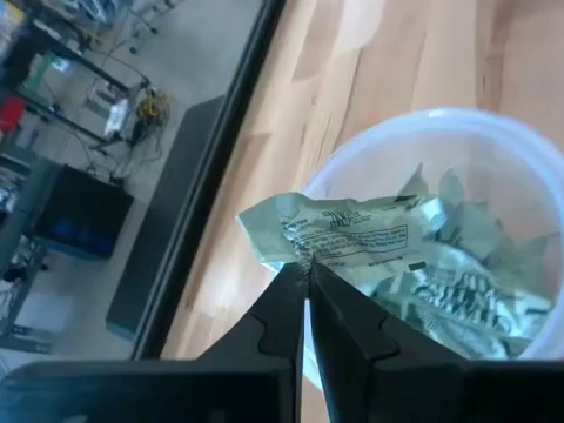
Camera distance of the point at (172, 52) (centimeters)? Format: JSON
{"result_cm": 313.7}
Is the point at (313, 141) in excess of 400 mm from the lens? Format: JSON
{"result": false}
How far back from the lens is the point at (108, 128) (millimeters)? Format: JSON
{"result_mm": 2955}
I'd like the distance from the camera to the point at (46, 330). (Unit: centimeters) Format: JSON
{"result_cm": 260.0}
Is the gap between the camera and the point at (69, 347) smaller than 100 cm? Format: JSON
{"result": false}
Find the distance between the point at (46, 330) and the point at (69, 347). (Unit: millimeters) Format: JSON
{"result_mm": 482}
